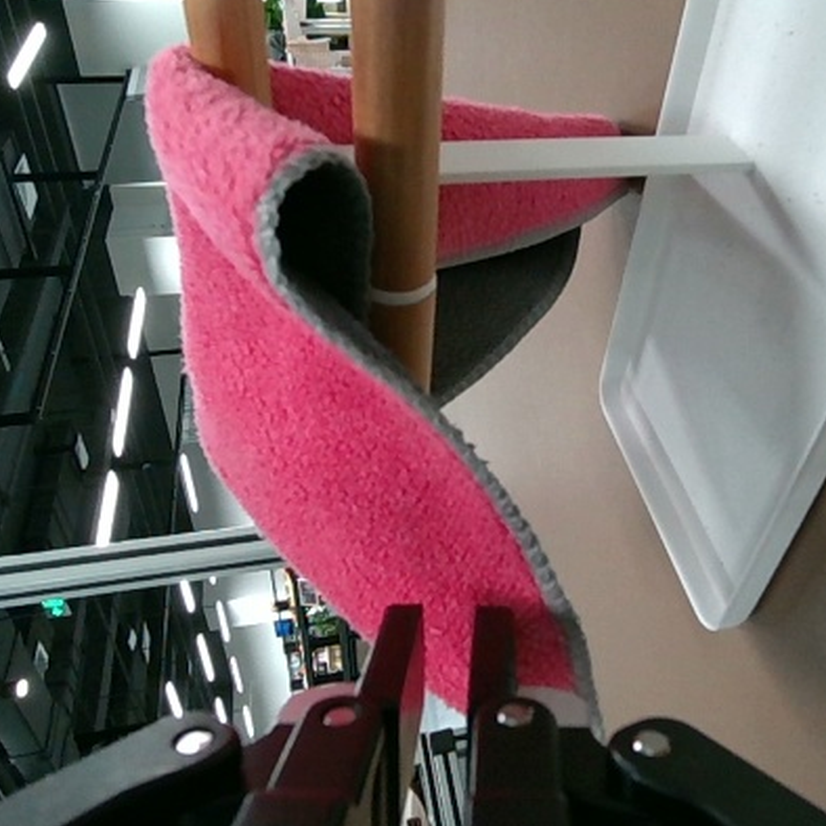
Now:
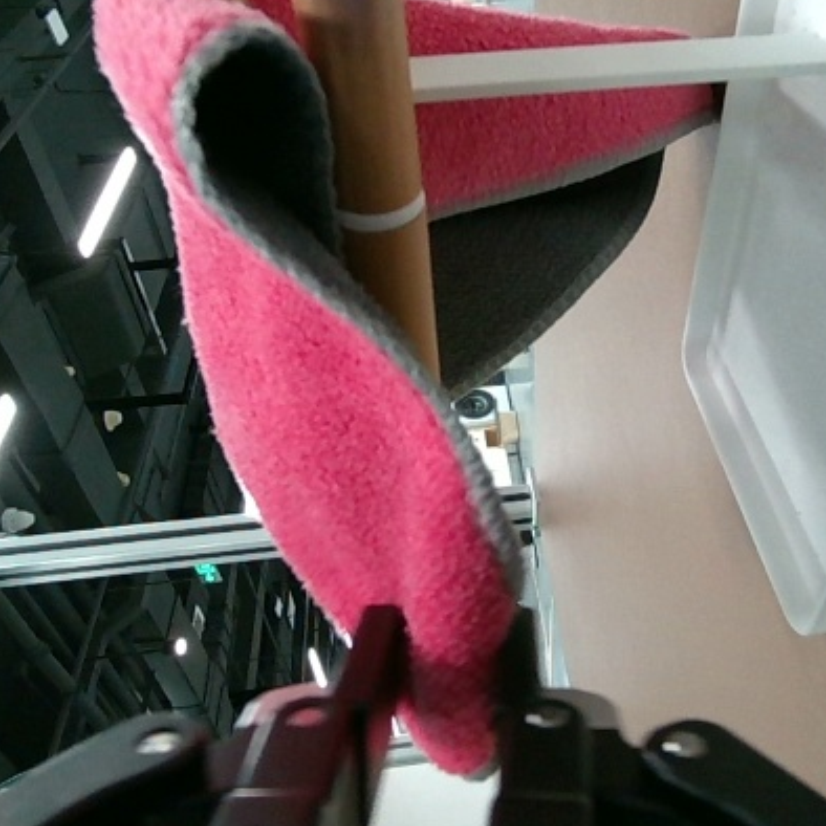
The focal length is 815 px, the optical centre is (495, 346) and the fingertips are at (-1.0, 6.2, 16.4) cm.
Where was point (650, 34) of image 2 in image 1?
[585, 124]
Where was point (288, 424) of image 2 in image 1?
[313, 455]
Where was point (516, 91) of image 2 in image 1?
[484, 179]
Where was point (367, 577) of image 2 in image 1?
[373, 591]
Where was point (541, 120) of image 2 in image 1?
[498, 197]
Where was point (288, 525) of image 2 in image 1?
[302, 547]
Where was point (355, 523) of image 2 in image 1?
[368, 541]
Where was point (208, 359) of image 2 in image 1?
[219, 403]
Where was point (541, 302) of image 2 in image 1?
[484, 349]
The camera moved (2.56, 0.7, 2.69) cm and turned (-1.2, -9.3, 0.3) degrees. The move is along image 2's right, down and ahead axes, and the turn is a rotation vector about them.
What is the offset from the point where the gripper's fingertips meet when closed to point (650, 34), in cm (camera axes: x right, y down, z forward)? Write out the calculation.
Same point in image 1: (585, 124)
Lens distortion: small
With the camera's turn undone = (585, 124) rotated by (1.2, 9.3, -0.3) degrees = (722, 97)
Shift in x = 722 - 650 = 72 px
Pixels from centre = 722 - 495 = 227 px
Depth = (focal length * move right - pixels from centre * move ahead) / shift = (815 * 2.56 - 227 * 2.69) / 72 = (2086.4 - 610.63) / 72 = 1475.77 / 72 = 20.5 cm
Right of the camera = (x - centre x) * depth / focal length = (650 - 495) * 20.5 / 815 = 3.9 cm
Down from the camera = (y - centre y) * depth / focal length = (34 - 346) * 20.5 / 815 = -7.8 cm
From the fingertips = (right, down, depth) - fingertips = (3.9, -7.8, 20.5) - (-1.0, 6.2, 16.4) = (4.9, -14.0, 4.1) cm
Would the fingertips close on that exact spot? no
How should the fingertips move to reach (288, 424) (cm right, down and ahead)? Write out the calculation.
Same point in image 1: (313, 455)
Lens distortion: small
With the camera's turn undone = (313, 455) rotated by (1.2, 9.3, -0.3) degrees = (449, 436)
Shift in x = 449 - 288 = 161 px
Pixels from centre = 449 - 495 = -46 px
Depth = (focal length * move right - pixels from centre * move ahead) / shift = (815 * 2.56 - (-46) * 2.69) / 161 = (2086.4 - (-123.74)) / 161 = 2210.14 / 161 = 13.7 cm
Right of the camera = (x - centre x) * depth / focal length = (288 - 495) * 13.7 / 815 = -3.5 cm
Down from the camera = (y - centre y) * depth / focal length = (424 - 346) * 13.7 / 815 = 1.3 cm
From the fingertips = (right, down, depth) - fingertips = (-3.5, 1.3, 13.7) - (-1.0, 6.2, 16.4) = (-2.5, -4.9, -2.7) cm
Would the fingertips close on that exact spot? no
